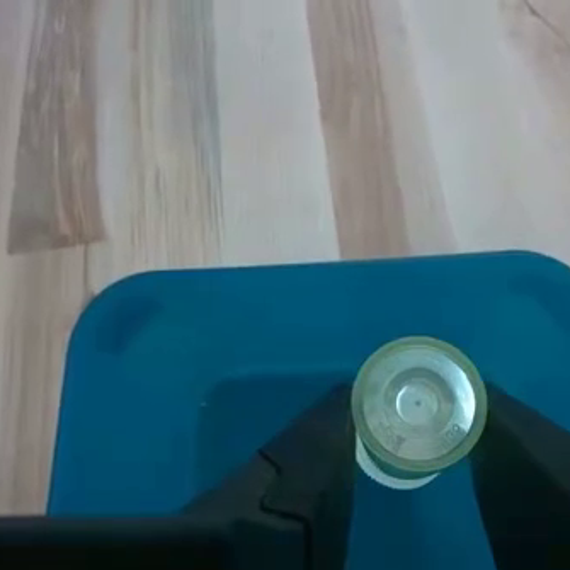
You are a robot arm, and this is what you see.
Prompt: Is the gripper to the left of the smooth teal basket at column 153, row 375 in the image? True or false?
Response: False.

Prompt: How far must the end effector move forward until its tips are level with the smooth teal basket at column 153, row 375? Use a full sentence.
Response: Measured along the approach axis, the fingertips are short of the smooth teal basket at column 153, row 375 by 4.9 cm.

